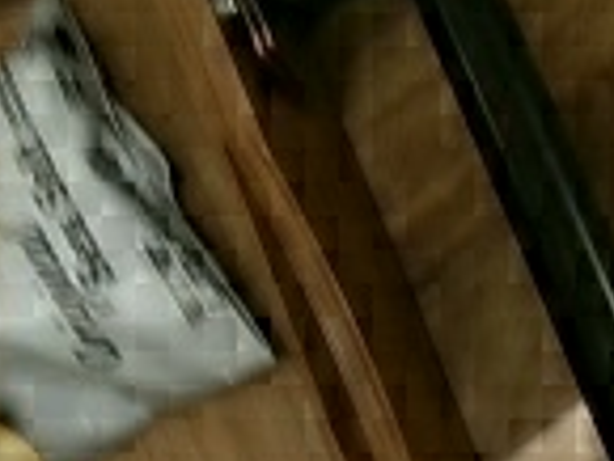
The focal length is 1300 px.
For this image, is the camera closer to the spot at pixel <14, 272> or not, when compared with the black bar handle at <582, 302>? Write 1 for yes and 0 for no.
0

